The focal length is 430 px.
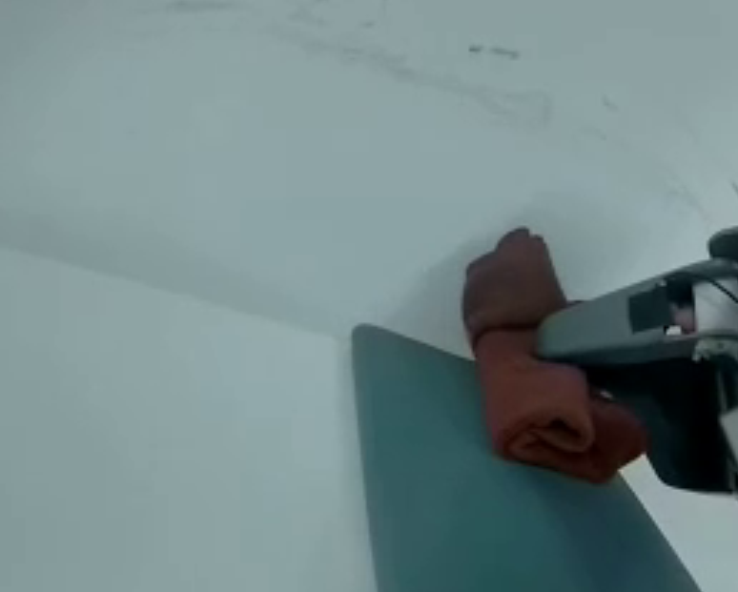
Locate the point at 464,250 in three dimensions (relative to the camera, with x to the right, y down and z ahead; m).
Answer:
(0.055, -0.028, 0.258)

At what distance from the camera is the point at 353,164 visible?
0.242 m

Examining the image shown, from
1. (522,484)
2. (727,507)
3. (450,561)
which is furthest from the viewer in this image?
(727,507)

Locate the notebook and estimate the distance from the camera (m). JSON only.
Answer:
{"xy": [513, 507], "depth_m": 0.155}

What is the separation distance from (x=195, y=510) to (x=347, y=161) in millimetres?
184

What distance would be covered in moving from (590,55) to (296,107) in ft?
0.525

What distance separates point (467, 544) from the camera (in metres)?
0.134

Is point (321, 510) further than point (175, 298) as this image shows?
No

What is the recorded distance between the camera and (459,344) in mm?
275

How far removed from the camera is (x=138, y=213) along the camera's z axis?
245 millimetres

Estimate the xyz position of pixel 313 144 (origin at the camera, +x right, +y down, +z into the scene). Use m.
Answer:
(-0.030, -0.080, 0.239)

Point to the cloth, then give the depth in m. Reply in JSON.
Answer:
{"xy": [527, 381], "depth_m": 0.195}

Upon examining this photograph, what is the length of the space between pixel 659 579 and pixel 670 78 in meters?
0.281

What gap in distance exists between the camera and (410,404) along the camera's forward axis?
0.202m

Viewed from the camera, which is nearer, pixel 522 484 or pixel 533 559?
pixel 533 559

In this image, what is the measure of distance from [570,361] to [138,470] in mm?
193

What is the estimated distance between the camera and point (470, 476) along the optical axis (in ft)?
0.545

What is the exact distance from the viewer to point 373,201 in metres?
0.248

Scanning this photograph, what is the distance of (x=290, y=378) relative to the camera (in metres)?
0.214
